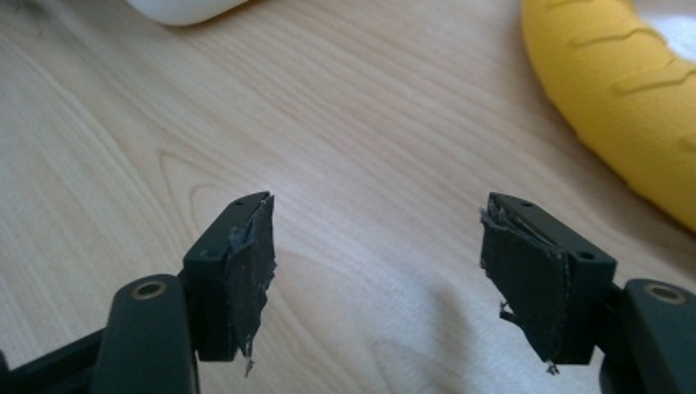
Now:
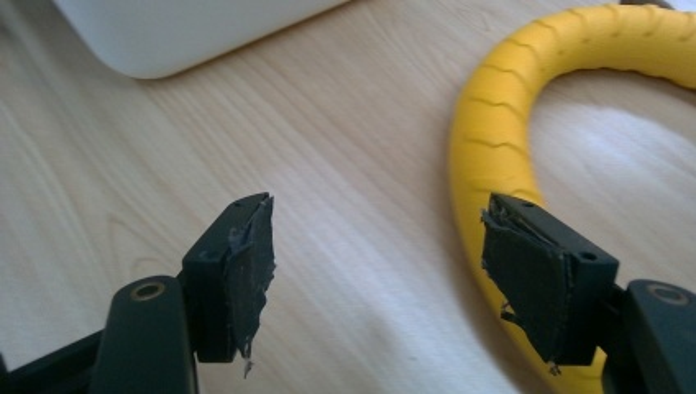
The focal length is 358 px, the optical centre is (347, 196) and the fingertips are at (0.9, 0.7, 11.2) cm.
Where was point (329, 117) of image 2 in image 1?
[380, 37]
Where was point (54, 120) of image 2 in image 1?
[93, 74]
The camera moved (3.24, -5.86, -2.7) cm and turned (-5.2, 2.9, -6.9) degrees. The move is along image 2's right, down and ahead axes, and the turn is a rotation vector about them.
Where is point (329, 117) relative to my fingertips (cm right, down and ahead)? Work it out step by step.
Match in image 1: (380, 37)
Lens distortion: small
Without the rotation = (380, 37) rotated by (5.2, -2.9, 6.9) degrees = (385, 2)
Parallax in y = 2 - 117 = -115 px
Pixels from centre = 2 - 196 = -194 px
Depth = (focal length · move down - pixels from centre · move ahead) / parallax = (358 · (-5.86) - (-194) · (-2.7)) / (-115) = (-2097.88 - 523.8) / (-115) = -2621.68 / (-115) = 22.8 cm
Right of the camera = (x - centre x) · depth / focal length = (329 - 347) · 22.8 / 358 = -1.1 cm
Down from the camera = (y - centre y) · depth / focal length = (117 - 196) · 22.8 / 358 = -5.0 cm
From the fingertips = (right, down, depth) - fingertips = (-1.1, -5.0, 22.8) - (0.9, 0.7, 11.2) = (-2.0, -5.7, 11.6) cm
Between the fingers? no
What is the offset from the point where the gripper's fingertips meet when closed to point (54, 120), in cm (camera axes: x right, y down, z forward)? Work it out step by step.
Match in image 1: (93, 74)
Lens distortion: small
Without the rotation = (93, 74) rotated by (5.2, -2.9, 6.9) degrees = (74, -3)
Parallax in y = -3 - 120 = -123 px
Pixels from centre = -3 - 196 = -199 px
Depth = (focal length · move down - pixels from centre · move ahead) / parallax = (358 · (-5.86) - (-199) · (-2.7)) / (-123) = (-2097.88 - 537.3) / (-123) = -2635.18 / (-123) = 21.4 cm
Right of the camera ≈ -17.7 cm
Down from the camera ≈ -4.6 cm
From the fingertips = (right, down, depth) - fingertips = (-17.7, -4.6, 21.4) - (0.9, 0.7, 11.2) = (-18.6, -5.3, 10.2) cm
Between the fingers? no
